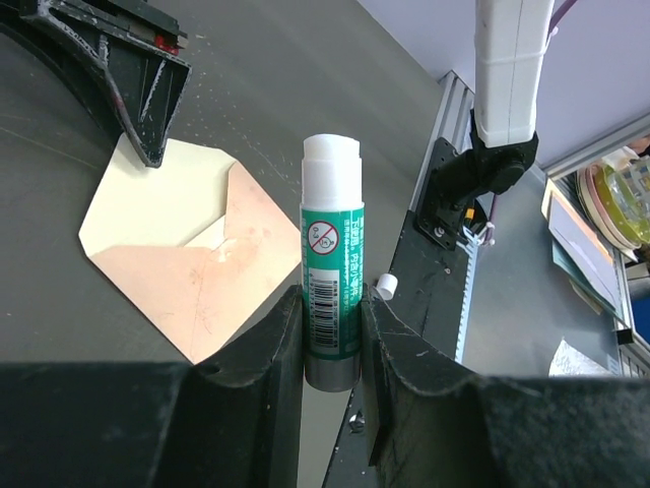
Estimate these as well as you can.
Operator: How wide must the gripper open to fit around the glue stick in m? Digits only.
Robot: 0.019
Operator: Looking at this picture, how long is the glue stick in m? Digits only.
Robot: 0.080
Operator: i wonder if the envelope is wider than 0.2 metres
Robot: Nope.
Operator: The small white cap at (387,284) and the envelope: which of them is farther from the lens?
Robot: small white cap
